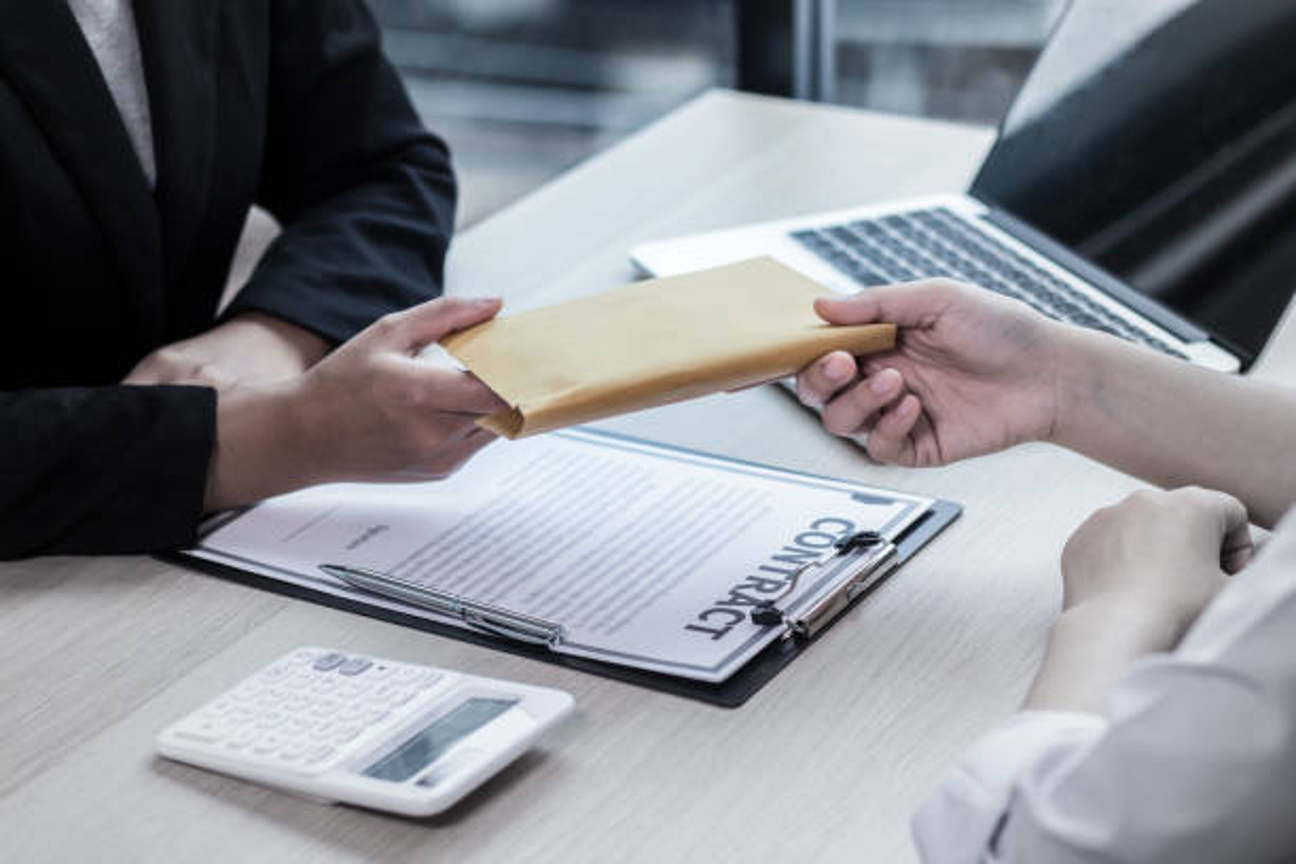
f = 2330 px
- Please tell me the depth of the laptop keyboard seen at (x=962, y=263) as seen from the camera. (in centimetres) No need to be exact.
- It's about 120cm away.
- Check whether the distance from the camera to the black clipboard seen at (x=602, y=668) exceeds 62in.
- no
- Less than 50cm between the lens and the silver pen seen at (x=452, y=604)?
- no
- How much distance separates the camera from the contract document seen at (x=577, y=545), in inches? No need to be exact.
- It's about 39in away.
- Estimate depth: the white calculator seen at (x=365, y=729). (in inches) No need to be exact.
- About 34in from the camera.
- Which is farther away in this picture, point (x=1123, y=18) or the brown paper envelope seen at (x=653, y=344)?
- I think point (x=1123, y=18).
